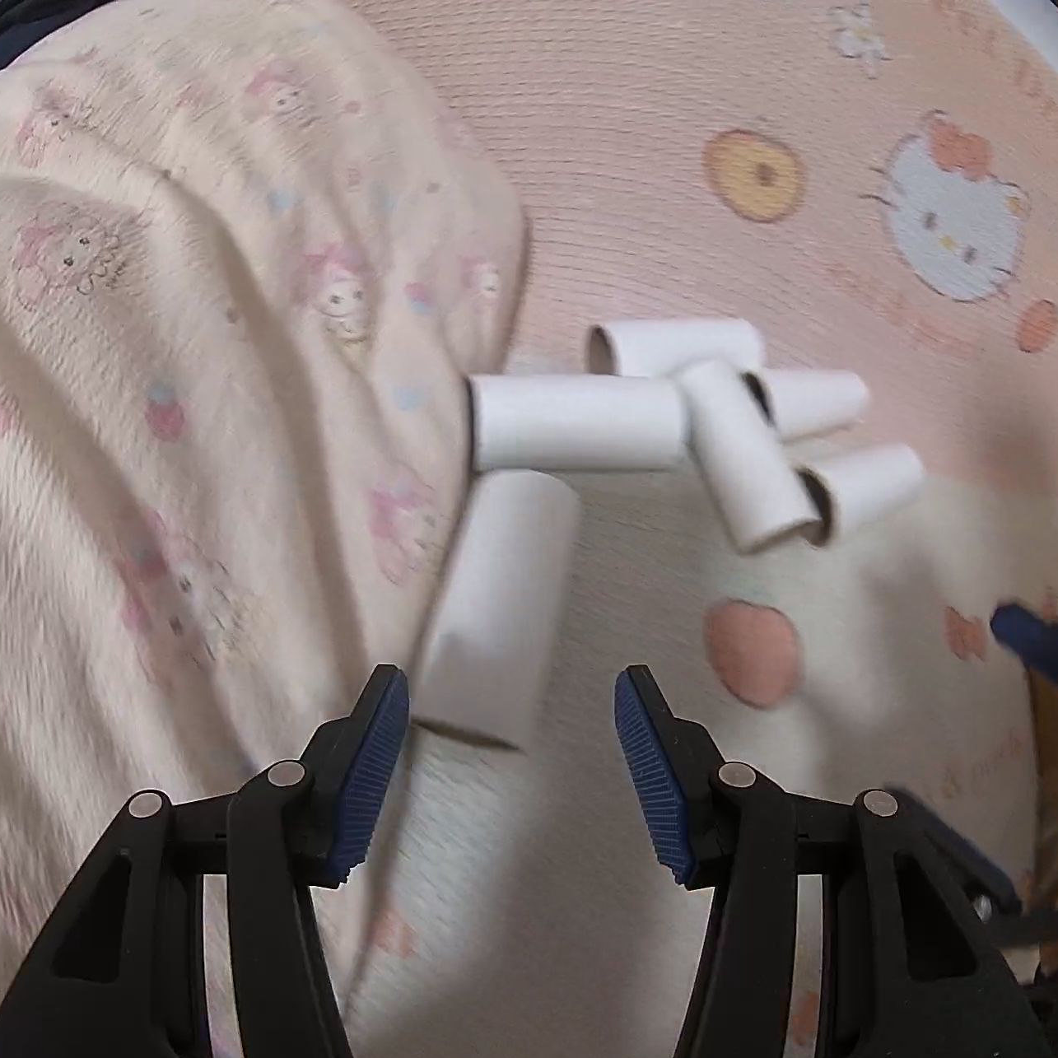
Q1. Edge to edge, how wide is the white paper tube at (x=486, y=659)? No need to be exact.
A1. 4 centimetres

